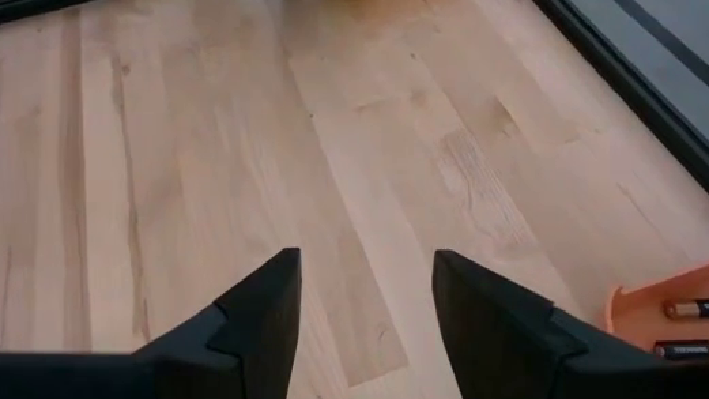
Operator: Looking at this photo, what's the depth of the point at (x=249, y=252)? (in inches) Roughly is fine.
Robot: Somewhere near 15 inches.
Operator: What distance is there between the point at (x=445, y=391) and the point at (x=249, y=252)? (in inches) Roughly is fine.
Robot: Looks like 7 inches.
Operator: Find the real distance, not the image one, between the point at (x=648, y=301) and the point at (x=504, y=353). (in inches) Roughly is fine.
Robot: About 13 inches.
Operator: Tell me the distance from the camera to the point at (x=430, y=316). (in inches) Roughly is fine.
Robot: Close to 14 inches.
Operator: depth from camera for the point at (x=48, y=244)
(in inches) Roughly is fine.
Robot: Its depth is about 15 inches.
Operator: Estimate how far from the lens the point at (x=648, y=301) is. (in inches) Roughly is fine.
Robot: I'd say 13 inches.
